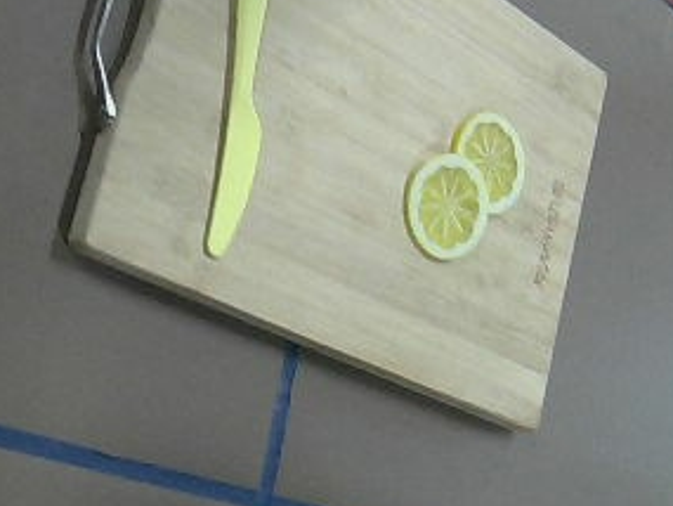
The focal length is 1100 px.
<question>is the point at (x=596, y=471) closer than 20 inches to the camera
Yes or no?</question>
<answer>no</answer>
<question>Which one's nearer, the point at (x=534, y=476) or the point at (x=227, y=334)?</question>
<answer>the point at (x=227, y=334)</answer>
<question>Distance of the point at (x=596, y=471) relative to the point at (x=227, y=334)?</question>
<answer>around 12.3 inches</answer>
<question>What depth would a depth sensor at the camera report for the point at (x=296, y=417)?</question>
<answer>around 23.3 inches</answer>
